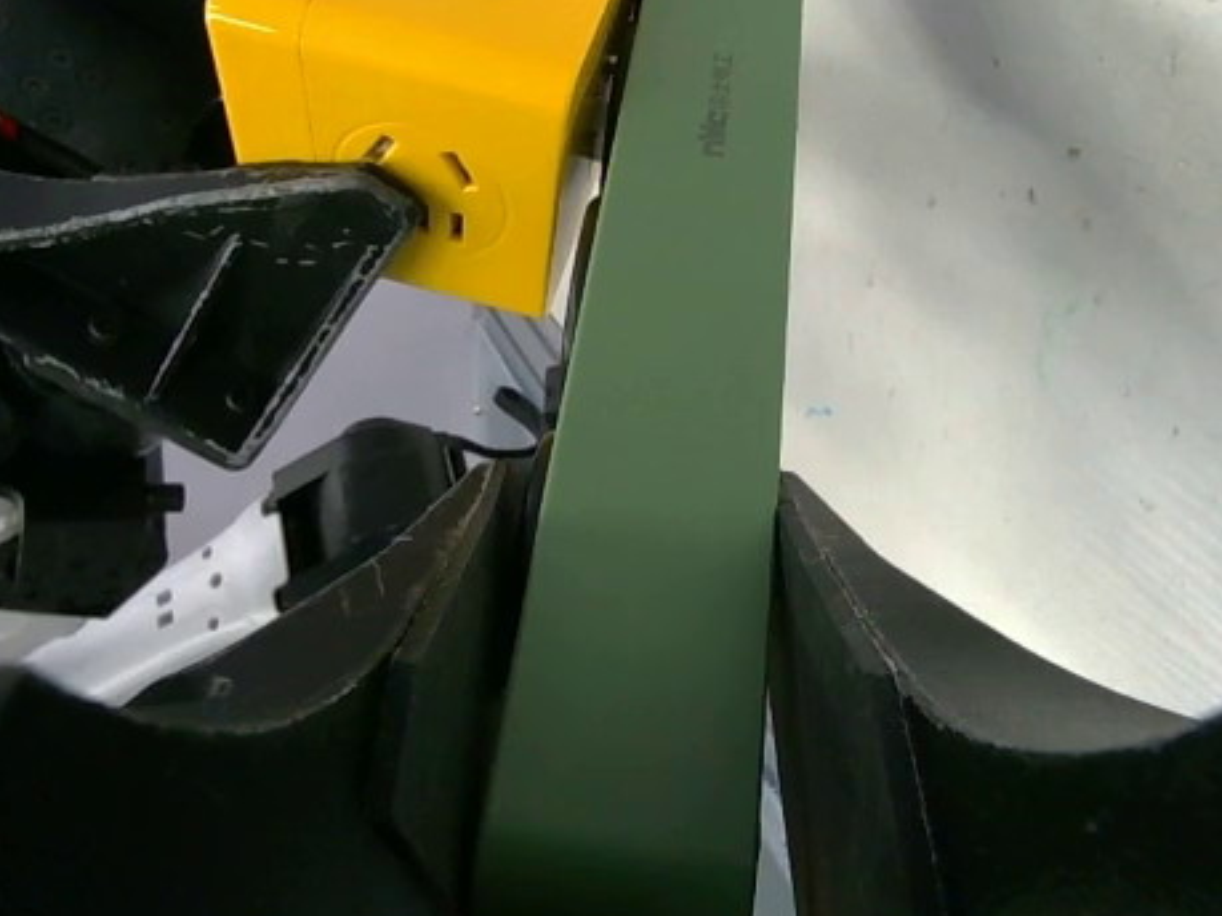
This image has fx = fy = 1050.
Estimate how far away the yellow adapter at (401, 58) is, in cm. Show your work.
Actual span ≈ 6.1 cm
Edges: (208, 6), (594, 110)
Span in the image = sqrt((594 - 208)^2 + (110 - 6)^2) = 400 px
Depth = focal length * actual span / span in the image = 1050 * 6.1 / 400 = 16.0 cm
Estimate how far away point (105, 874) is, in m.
0.043
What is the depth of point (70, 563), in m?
0.339
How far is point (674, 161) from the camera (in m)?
0.157
